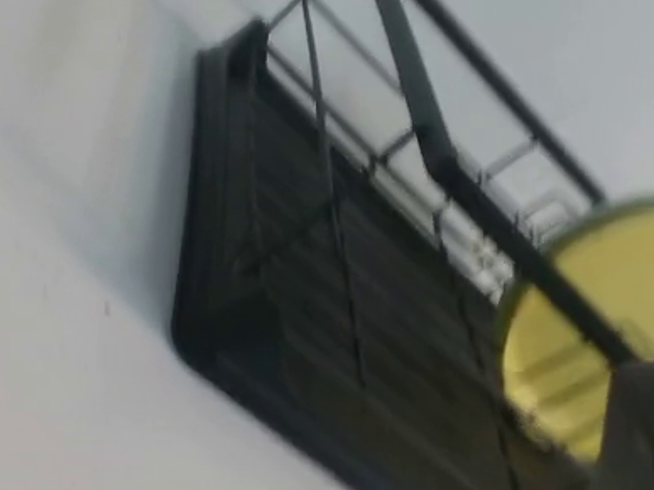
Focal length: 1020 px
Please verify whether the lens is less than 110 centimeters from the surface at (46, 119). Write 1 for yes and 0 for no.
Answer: 1
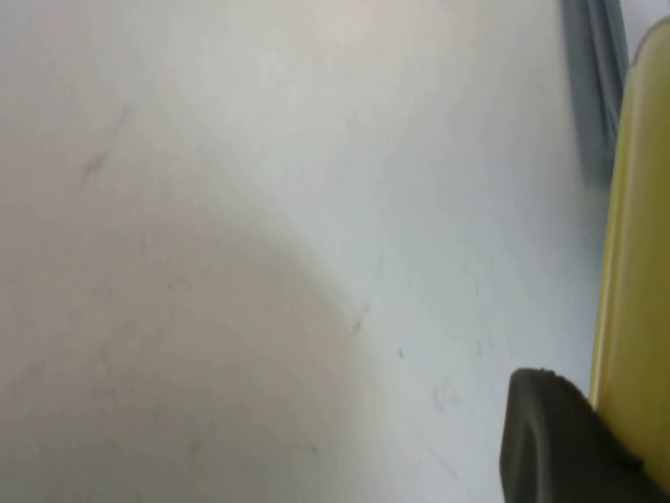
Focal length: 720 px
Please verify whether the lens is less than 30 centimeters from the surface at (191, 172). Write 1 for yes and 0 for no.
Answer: 1
